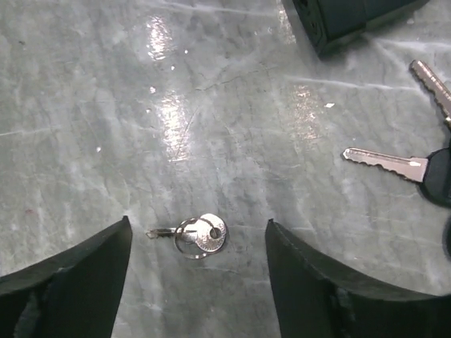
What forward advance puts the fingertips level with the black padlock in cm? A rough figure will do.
Looks like 5 cm.
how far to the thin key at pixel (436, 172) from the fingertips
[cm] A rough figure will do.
11 cm away.
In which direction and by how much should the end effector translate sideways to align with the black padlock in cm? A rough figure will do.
It's 5 cm right.
